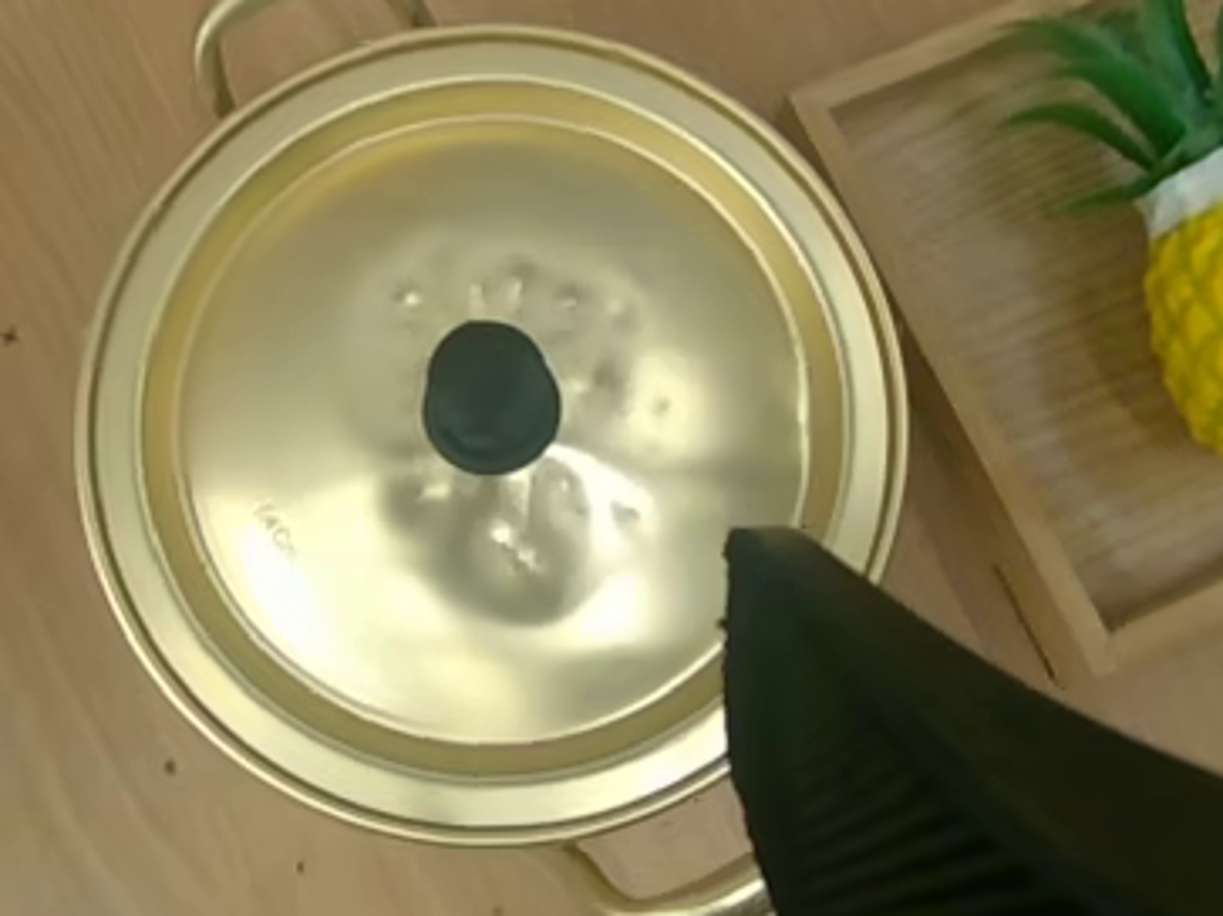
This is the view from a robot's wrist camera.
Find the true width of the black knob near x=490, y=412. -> about 1.0 inches
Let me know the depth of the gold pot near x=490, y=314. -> about 10.8 inches
